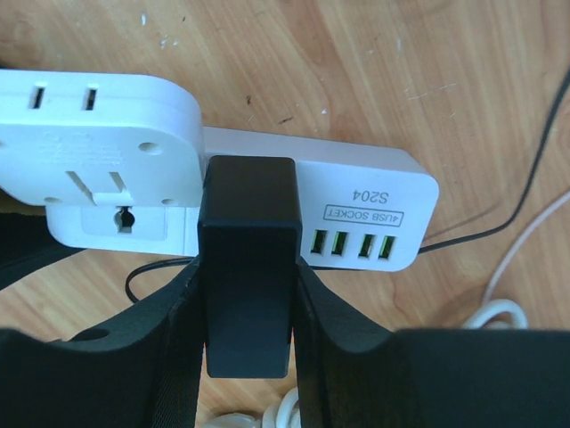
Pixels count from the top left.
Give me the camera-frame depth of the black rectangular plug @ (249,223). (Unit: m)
0.109 m
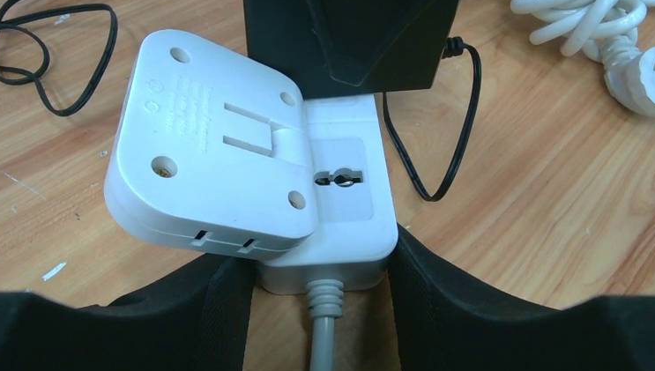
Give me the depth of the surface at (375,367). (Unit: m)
0.131 m
